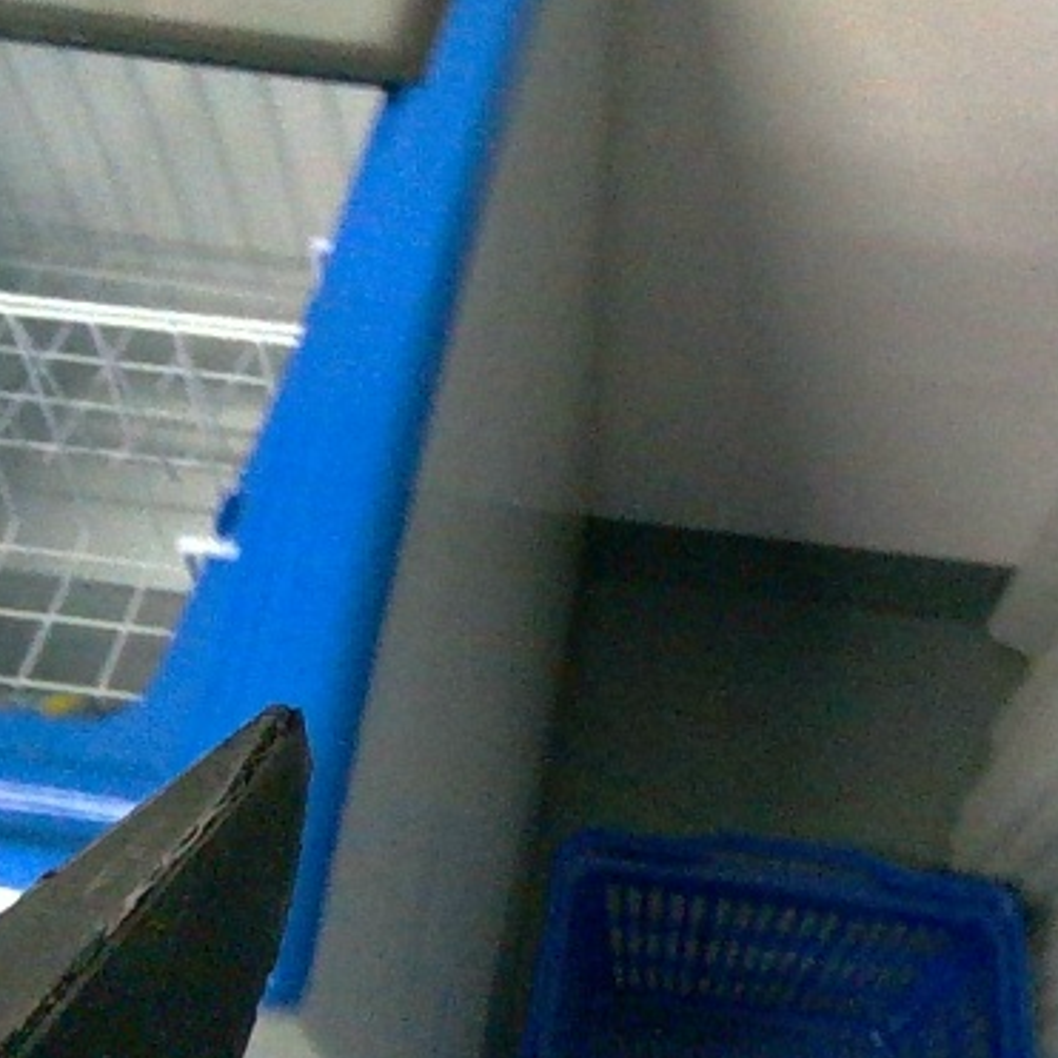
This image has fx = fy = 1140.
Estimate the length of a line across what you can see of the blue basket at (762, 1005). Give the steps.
Actual size: about 30.7 cm
Edges: (531, 1000), (1028, 1000)
Size in pixels = 1028 - 531 = 497 px
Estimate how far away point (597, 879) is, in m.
0.74
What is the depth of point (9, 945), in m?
0.07
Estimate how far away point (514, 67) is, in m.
0.40
